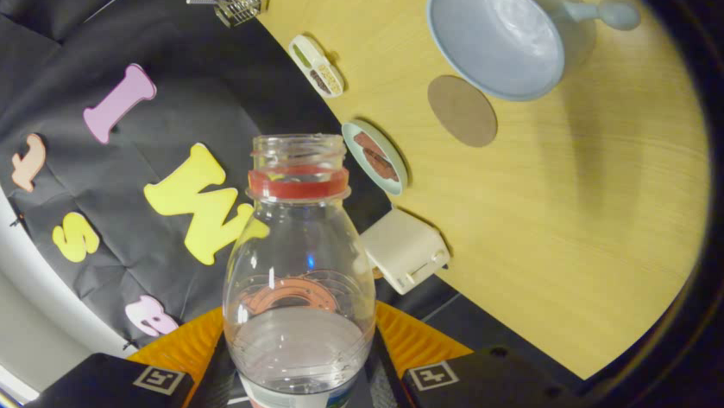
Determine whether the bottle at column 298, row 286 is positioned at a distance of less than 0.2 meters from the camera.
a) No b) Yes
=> b)
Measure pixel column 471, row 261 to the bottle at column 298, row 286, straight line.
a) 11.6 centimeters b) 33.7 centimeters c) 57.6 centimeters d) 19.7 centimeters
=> c)
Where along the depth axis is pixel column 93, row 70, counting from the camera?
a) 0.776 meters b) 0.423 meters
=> b)
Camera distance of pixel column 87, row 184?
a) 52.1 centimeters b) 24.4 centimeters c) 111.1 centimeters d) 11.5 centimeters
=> a)
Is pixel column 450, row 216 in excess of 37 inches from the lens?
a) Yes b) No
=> b)
